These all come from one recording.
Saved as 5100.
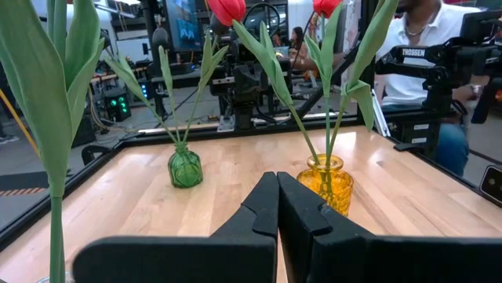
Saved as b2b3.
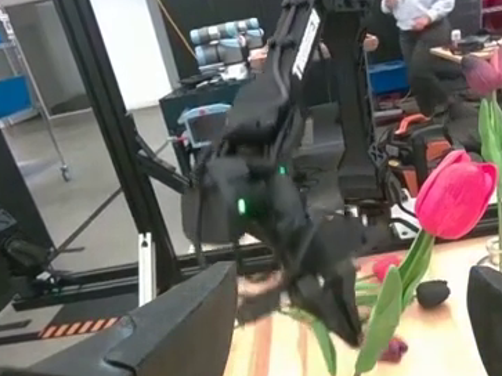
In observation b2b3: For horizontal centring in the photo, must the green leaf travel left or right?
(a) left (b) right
a
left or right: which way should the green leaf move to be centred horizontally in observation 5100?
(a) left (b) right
b
